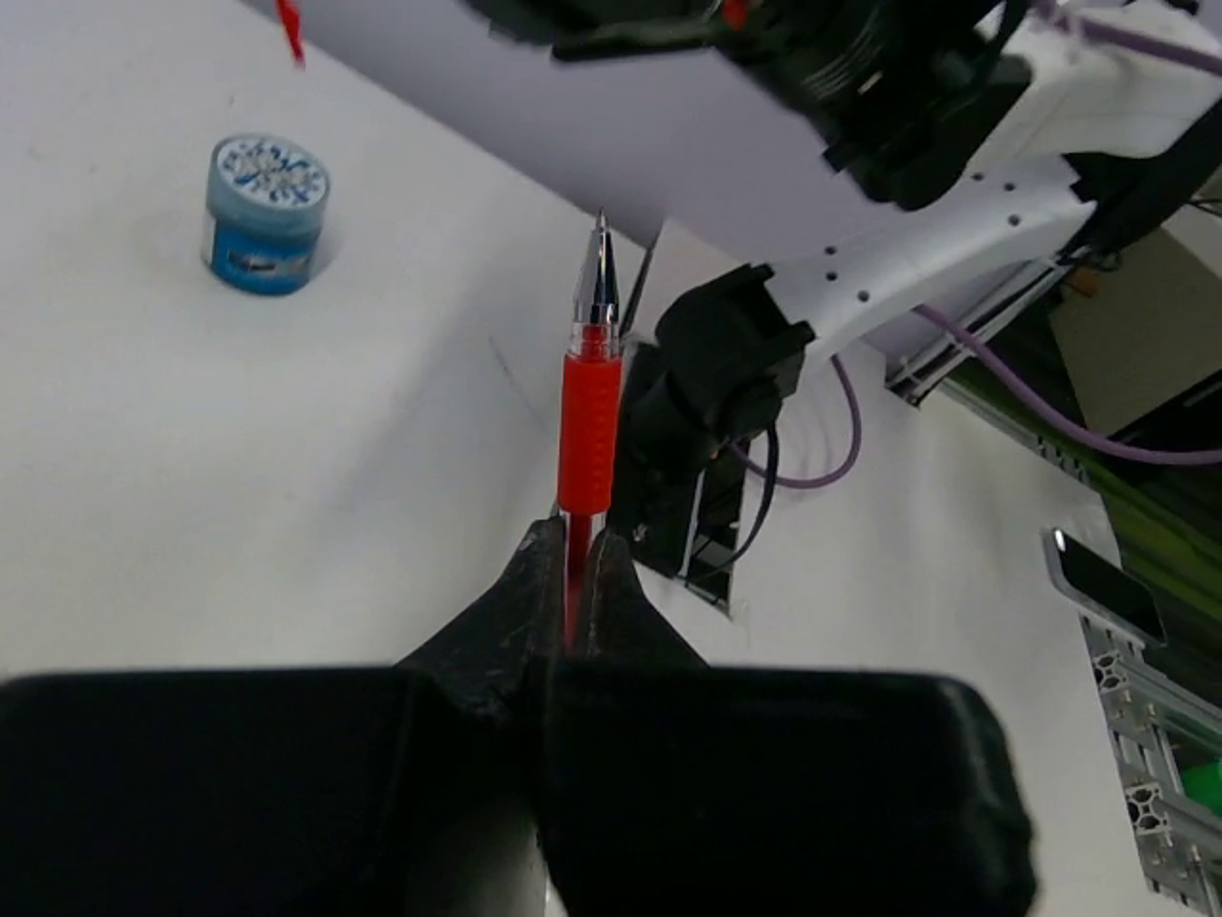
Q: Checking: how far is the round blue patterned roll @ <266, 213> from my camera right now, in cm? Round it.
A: 41 centimeters.
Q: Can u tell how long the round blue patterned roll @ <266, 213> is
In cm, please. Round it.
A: 9 centimeters.
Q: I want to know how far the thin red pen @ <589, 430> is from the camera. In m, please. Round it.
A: 0.13 meters.
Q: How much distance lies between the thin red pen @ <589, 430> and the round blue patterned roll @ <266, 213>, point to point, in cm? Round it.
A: 36 centimeters.
